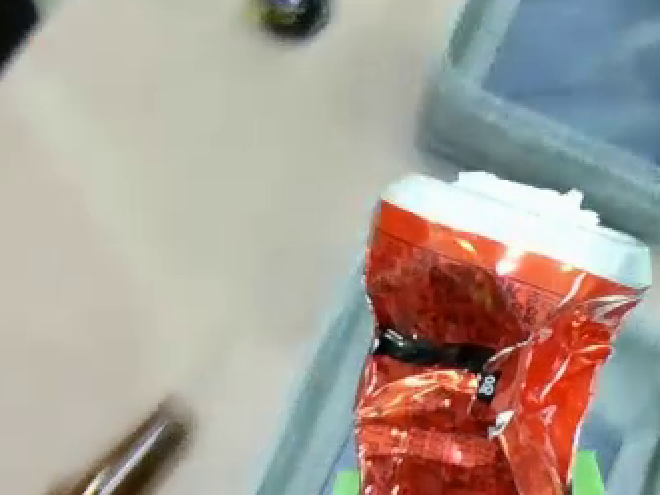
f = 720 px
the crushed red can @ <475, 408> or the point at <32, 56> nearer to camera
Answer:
crushed red can @ <475, 408>
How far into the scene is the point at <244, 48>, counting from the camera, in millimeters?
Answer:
548
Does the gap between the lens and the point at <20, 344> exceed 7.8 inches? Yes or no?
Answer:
yes
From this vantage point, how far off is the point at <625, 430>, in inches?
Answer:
16.1
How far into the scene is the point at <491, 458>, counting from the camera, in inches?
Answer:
4.8
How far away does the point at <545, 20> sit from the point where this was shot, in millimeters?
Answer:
541
